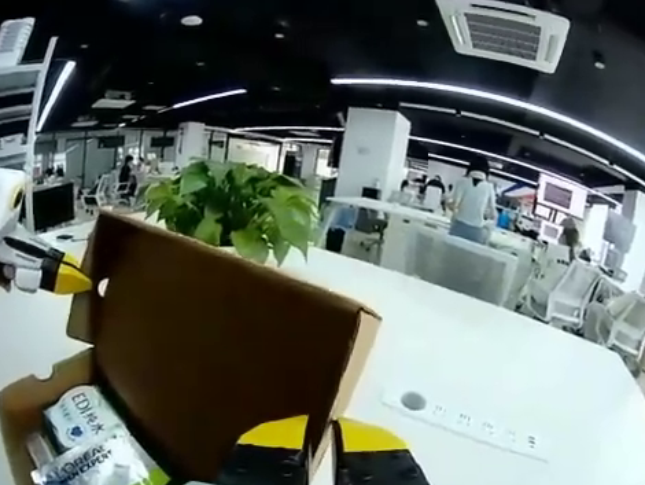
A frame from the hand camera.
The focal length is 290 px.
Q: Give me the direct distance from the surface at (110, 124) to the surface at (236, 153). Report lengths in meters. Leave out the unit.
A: 3.29
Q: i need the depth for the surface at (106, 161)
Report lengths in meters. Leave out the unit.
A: 5.03
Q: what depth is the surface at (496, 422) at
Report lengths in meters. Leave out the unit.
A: 0.32
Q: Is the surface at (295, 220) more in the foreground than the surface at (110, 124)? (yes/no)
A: Yes
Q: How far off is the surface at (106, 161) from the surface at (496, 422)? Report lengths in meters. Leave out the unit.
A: 7.29
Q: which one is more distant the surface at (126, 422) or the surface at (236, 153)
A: surface at (236, 153)
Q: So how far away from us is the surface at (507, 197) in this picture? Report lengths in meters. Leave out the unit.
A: 5.27
